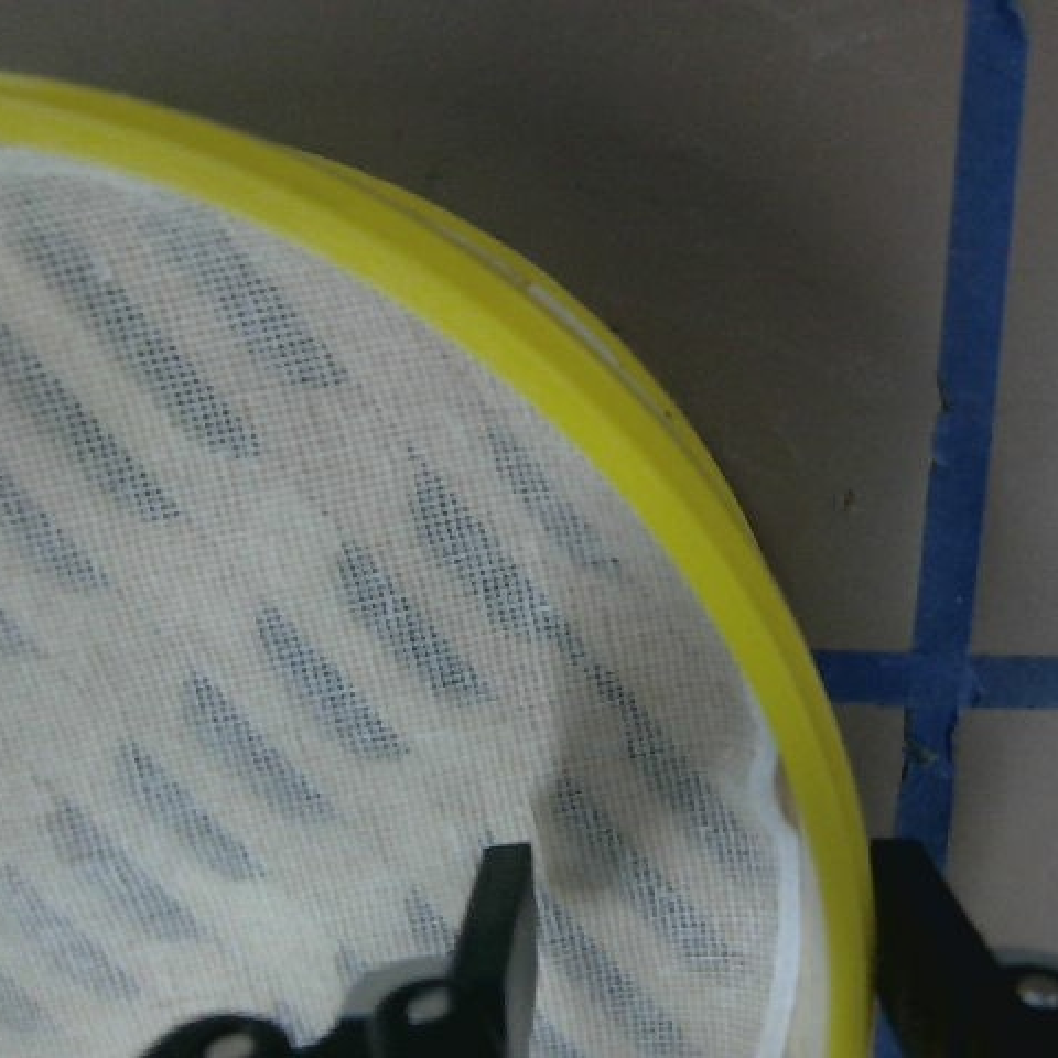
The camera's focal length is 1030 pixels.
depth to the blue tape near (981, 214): 16.1 cm
